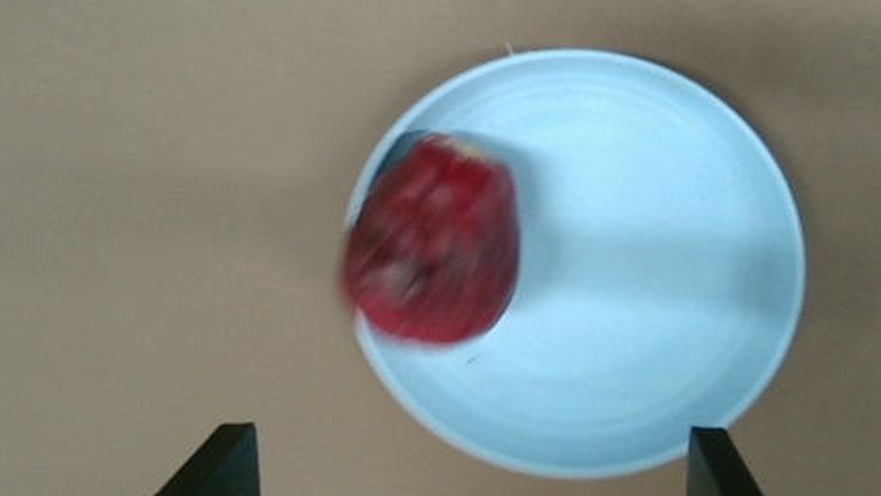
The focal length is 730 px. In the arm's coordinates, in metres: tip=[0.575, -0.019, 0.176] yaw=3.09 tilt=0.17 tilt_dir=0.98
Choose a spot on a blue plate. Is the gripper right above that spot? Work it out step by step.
Blue plate: at (649, 325)
Spot straight below the gripper: (519, 280)
Gap right in the picture: about 0.054 m
Gap up in the picture: about -0.041 m
Picture right, in the arm's axes = (cos(yaw), sin(yaw)) = (cos(3.09), sin(3.09)) = (-0.999, 0.052)
Picture up, in the arm's axes = (-sin(yaw), cos(yaw)) = (-0.052, -0.999)
Move = gap right * picture right + gap up * picture up = 0.054 * (-0.999, 0.052) + (-0.041) * (-0.052, -0.999) = (-0.052, 0.044) m
Goal = tip + move = (0.575, -0.019) + (-0.052, 0.044) = (0.523, 0.025) m
Distance to move = sqrt((-0.052)^2 + 0.044^2) = 0.068 m
Lined up (within 0.02 m)? 0.068 >= 0.02, so no
